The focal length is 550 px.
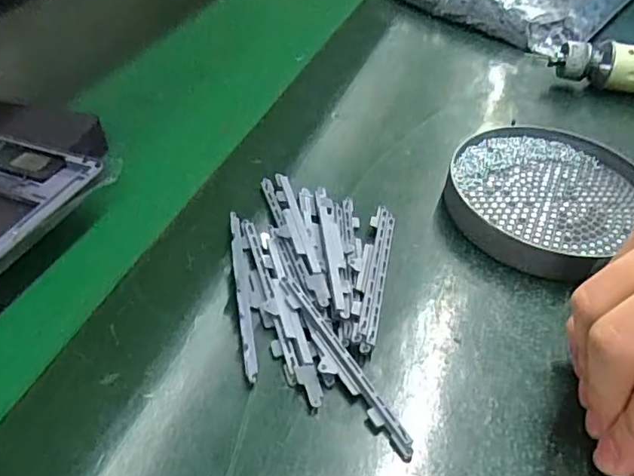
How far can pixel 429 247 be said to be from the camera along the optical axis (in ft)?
0.944

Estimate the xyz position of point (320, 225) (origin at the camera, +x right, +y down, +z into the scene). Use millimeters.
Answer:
(2, -7, 290)

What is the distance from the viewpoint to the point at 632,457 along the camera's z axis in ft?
0.603

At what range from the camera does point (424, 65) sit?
44.8 cm

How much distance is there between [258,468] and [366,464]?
40 mm

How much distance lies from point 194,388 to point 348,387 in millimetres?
61

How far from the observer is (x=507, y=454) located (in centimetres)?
20.6

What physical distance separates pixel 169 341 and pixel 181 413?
0.108 feet

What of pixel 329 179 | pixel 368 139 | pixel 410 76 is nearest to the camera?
pixel 329 179

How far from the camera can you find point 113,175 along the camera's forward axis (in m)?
0.287

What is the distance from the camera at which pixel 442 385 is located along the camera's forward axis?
0.227 metres

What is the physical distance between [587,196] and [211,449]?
245mm

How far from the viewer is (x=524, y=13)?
18.46 inches

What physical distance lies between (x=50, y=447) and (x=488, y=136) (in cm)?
27.9

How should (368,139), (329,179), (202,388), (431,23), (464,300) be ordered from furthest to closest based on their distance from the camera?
(431,23)
(368,139)
(329,179)
(464,300)
(202,388)

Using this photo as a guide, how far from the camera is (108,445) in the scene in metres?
0.198

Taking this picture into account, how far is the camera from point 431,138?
362mm

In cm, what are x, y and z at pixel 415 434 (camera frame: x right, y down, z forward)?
(3.8, 7.6, 21.1)

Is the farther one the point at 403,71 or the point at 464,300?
the point at 403,71

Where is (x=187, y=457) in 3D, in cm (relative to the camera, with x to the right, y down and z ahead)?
(-4.7, 8.0, 20.0)

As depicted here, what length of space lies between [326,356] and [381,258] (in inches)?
2.59

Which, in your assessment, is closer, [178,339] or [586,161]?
[178,339]

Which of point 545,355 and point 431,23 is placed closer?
point 545,355
